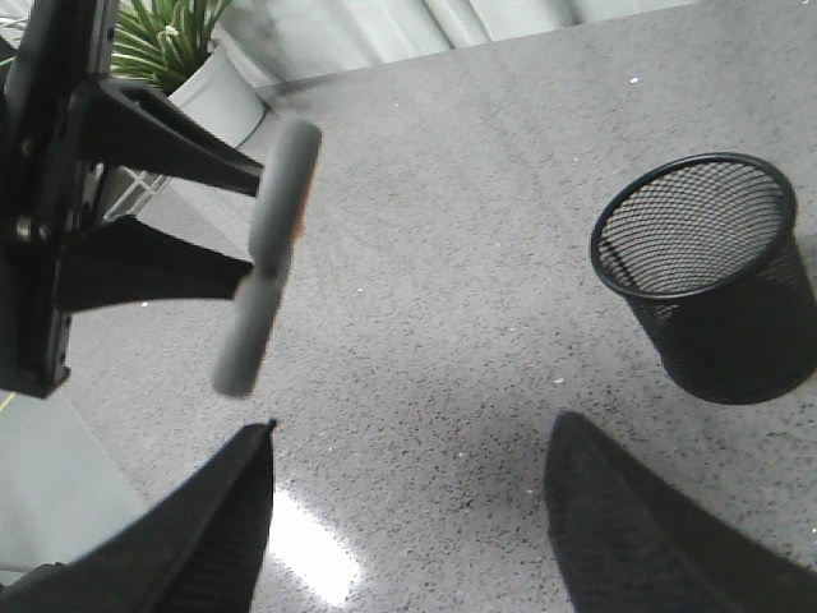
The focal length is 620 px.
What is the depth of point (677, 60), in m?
0.525
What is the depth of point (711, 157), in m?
0.300
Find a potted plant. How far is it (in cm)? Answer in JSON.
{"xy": [179, 58], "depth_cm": 97.5}
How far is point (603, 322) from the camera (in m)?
0.398
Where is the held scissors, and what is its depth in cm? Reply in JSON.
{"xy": [267, 257], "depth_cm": 16.2}
